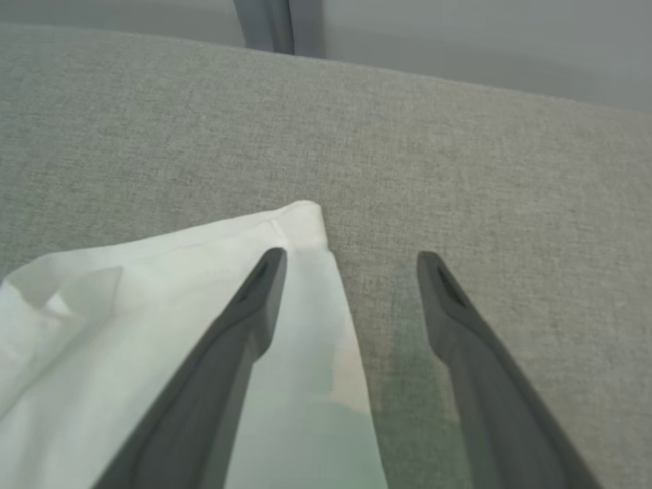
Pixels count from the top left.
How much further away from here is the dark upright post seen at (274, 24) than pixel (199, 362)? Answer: 0.350m
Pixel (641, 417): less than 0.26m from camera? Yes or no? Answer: Yes
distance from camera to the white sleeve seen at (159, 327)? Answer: 0.119m
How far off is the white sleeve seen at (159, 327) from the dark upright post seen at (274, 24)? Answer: 0.428m
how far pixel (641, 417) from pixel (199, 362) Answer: 0.150m
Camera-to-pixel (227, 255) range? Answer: 0.128m
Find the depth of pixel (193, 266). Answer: 0.126m
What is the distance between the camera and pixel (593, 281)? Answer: 0.122m
